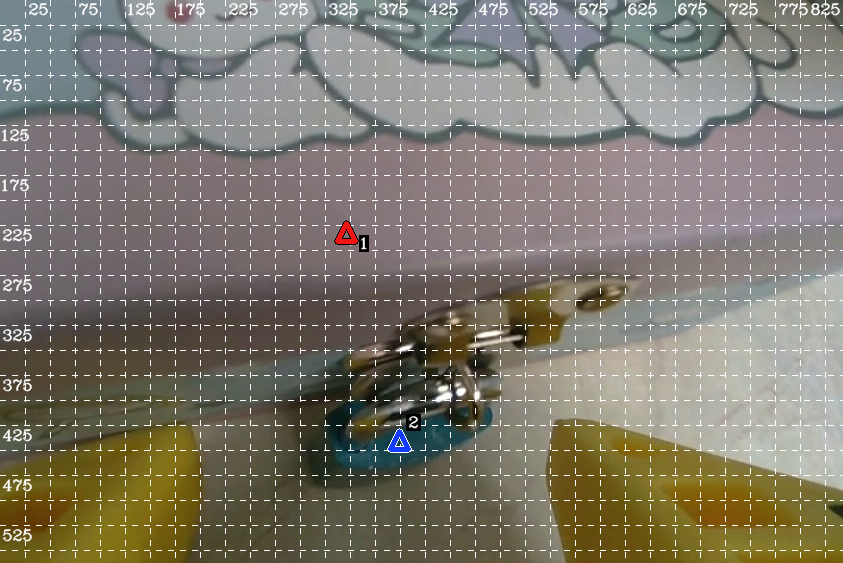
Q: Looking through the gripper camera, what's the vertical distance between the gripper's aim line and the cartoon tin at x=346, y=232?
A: 5.0 centimeters up.
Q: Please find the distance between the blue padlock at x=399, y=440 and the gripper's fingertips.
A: 1.2 centimeters.
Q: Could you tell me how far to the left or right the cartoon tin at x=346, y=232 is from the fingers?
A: 0.3 centimeters to the left.
